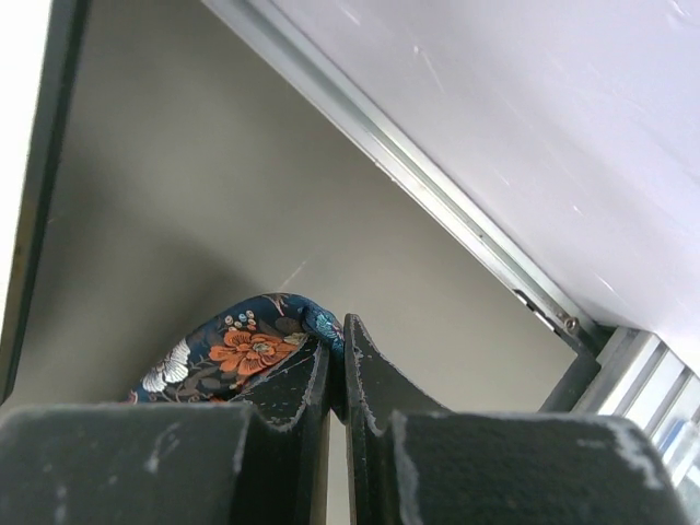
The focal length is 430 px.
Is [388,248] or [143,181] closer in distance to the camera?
[143,181]

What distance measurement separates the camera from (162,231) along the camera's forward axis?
0.217m

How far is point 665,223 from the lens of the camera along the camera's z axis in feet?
0.634

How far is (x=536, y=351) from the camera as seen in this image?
277 mm

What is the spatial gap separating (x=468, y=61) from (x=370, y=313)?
0.451ft

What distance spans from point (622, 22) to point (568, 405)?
0.831 ft

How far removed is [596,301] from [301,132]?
0.236m

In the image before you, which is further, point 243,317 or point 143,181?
point 143,181

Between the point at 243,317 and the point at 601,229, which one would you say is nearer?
the point at 243,317

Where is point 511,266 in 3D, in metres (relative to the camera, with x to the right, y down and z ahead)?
(0.115, 0.000, 0.306)

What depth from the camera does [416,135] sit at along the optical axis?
0.846 feet

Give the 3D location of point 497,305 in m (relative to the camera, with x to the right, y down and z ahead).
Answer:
(0.092, 0.025, 0.268)

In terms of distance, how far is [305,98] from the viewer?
23.5 centimetres

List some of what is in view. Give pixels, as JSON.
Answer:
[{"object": "tie", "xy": [246, 350]}]

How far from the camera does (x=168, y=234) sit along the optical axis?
218 mm

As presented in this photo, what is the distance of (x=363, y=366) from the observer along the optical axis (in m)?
0.097

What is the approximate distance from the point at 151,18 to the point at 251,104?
2.47 inches

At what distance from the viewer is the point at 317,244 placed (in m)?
0.238
